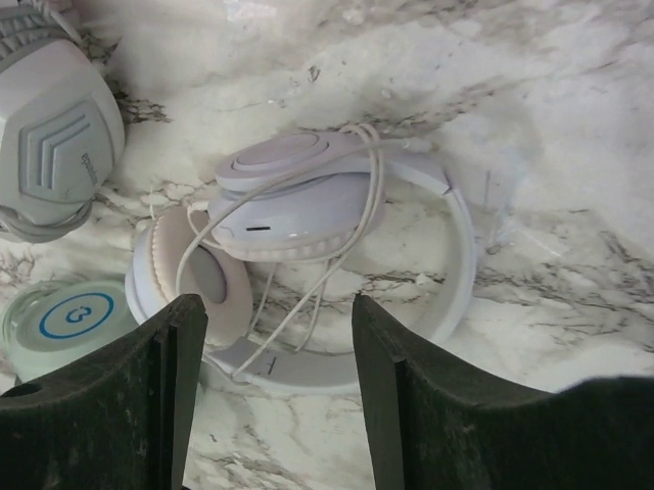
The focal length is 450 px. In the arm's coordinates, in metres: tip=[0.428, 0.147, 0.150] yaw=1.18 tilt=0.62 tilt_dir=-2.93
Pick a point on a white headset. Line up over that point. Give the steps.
White headset: at (294, 208)
Where the gripper would land: (331, 244)
Error right in the picture ≈ -0.015 m
Error up in the picture ≈ 0.018 m
Picture right, in the arm's axes = (cos(yaw), sin(yaw)) = (cos(1.18), sin(1.18)) = (0.381, 0.925)
Picture up, in the arm's axes = (-sin(yaw), cos(yaw)) = (-0.925, 0.381)
Move = error right × picture right + error up × picture up = -0.015 × (0.381, 0.925) + 0.018 × (-0.925, 0.381) = (-0.022, -0.007) m
New position = tip + move = (0.428, 0.147) + (-0.022, -0.007) = (0.406, 0.140) m
Length of the move = √((-0.022)² + (-0.007)²) = 0.023 m
Lined up already (within 0.02 m)? 0.023 ≥ 0.02, so no
